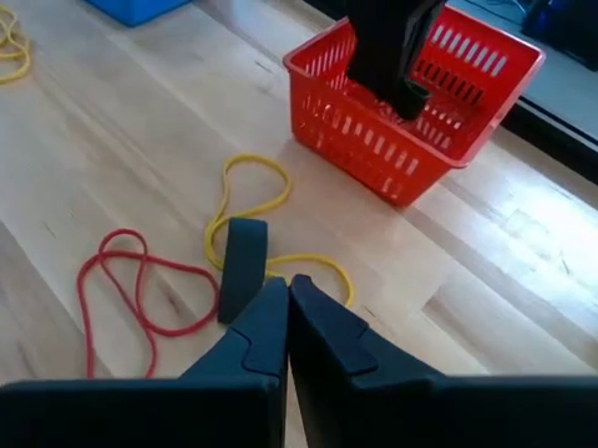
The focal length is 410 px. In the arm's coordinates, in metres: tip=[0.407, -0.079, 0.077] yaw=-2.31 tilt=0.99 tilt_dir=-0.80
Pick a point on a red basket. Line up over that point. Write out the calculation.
Red basket: pixel (476, 66)
Spot straight below the gripper: (257, 380)
Gap right in the picture ≈ 0.156 m
Gap up in the picture ≈ 0.215 m
Picture right, in the arm's axes = (cos(yaw), sin(yaw)) = (cos(-2.31), sin(-2.31)) = (-0.674, -0.739)
Picture up, in the arm's axes = (-sin(yaw), cos(yaw)) = (0.739, -0.674)
Move = gap right × picture right + gap up × picture up = 0.156 × (-0.674, -0.739) + 0.215 × (0.739, -0.674) = (0.054, -0.260) m
New position = tip + move = (0.407, -0.079) + (0.054, -0.260) = (0.461, -0.339) m
Distance to move = √(0.054² + (-0.260)²) = 0.266 m
Lined up before moving (within 0.02 m)? 0.266 ≥ 0.02, so no
